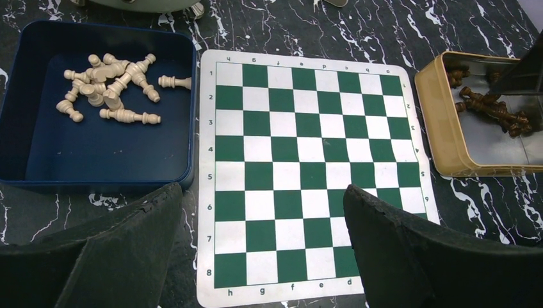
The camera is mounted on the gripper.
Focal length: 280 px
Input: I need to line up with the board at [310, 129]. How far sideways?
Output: 6.4 cm to the right
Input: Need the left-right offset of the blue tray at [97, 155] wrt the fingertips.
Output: 19.8 cm to the left
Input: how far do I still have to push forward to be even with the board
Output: 19.7 cm
